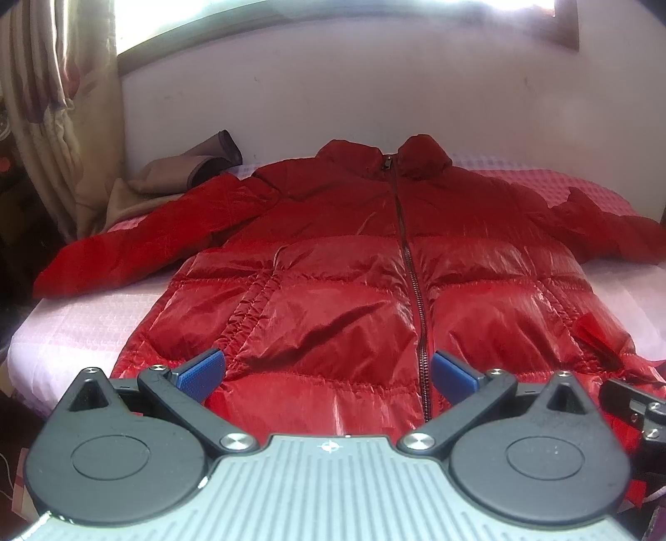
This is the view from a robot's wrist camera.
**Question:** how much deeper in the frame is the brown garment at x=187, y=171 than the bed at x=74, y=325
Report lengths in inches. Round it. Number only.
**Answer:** 10

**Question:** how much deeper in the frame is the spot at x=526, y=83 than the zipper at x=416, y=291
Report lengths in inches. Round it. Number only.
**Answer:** 7

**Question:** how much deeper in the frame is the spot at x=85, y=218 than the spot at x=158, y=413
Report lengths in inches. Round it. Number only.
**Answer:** 20

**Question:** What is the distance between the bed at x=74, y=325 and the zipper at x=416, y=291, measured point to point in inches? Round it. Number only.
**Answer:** 16

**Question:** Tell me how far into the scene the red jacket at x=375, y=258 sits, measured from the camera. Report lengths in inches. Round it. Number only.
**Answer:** 11

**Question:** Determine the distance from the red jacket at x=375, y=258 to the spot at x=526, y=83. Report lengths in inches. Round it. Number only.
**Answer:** 22

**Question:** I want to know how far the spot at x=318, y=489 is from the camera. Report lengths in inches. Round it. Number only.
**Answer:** 2

